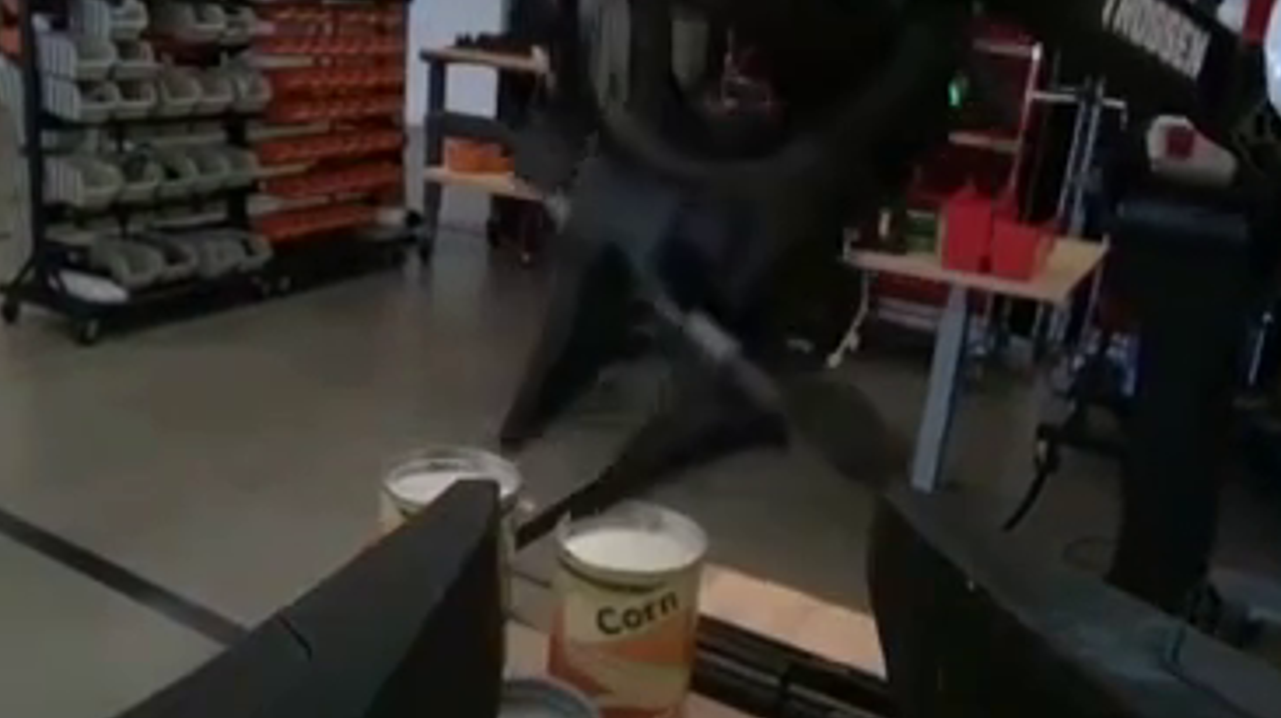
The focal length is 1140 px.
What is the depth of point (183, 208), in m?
4.720
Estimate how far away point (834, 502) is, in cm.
329.4
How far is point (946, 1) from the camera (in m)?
0.365
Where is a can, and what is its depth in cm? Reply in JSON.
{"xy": [624, 586], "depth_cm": 47.3}
